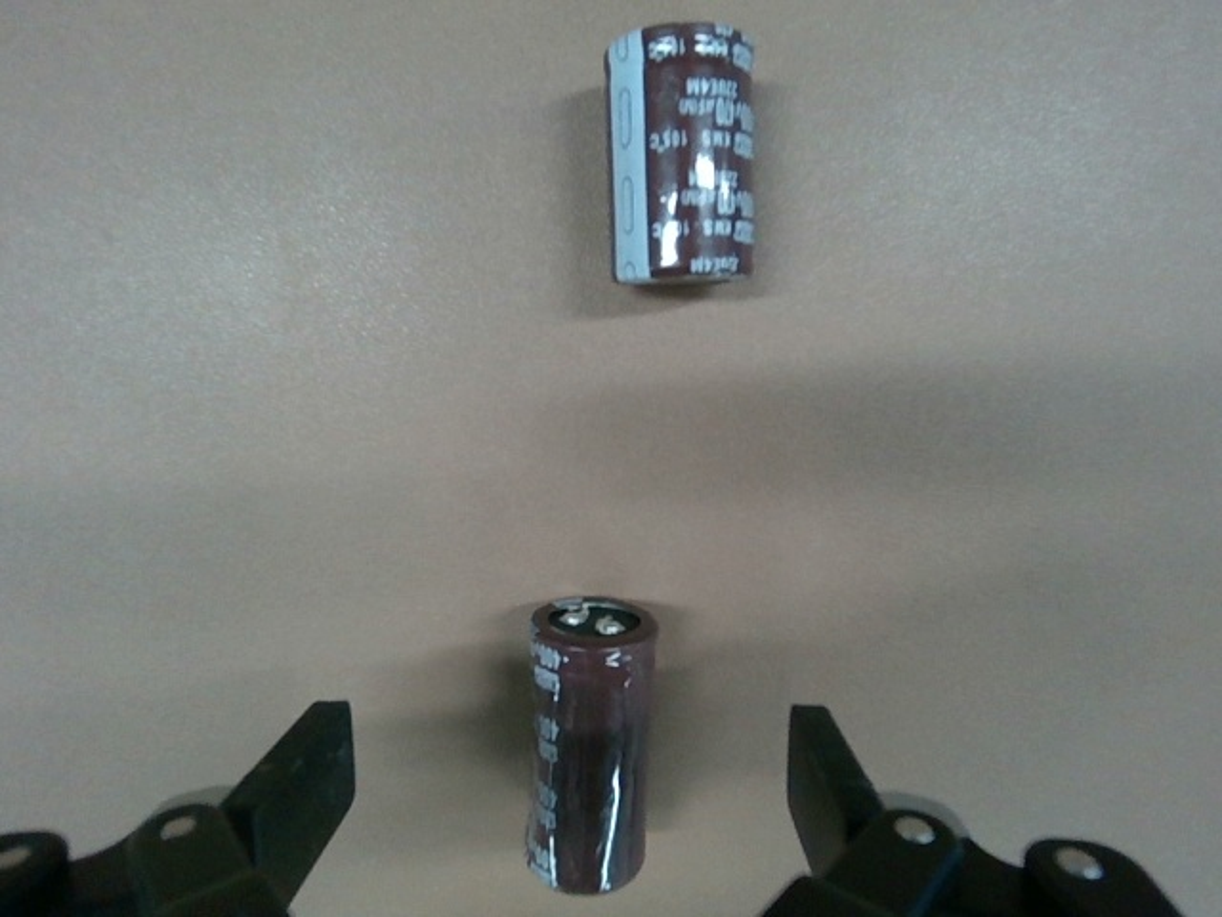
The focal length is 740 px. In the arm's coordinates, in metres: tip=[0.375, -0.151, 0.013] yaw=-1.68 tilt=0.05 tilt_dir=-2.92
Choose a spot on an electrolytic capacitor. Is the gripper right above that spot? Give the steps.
Electrolytic capacitor: at (589, 746)
Going straight down, the gripper lands at: (570, 746)
Offset right in the image ≈ 0.005 m
Offset up in the image ≈ 0.001 m
Image right, in the arm's axes = (cos(yaw), sin(yaw)) = (cos(-1.68), sin(-1.68)) = (-0.109, -0.994)
Image up, in the arm's axes = (-sin(yaw), cos(yaw)) = (0.994, -0.109)
Move = offset right × image right + offset up × image up = 0.005 × (-0.109, -0.994) + 0.001 × (0.994, -0.109) = (0.000, -0.005) m
New position = tip + move = (0.375, -0.151) + (0.000, -0.005) = (0.375, -0.156) m
Distance to move = √(0.000² + (-0.005)²) = 0.005 m
Lined up (within 0.02 m)? 0.005 < 0.02, so yes
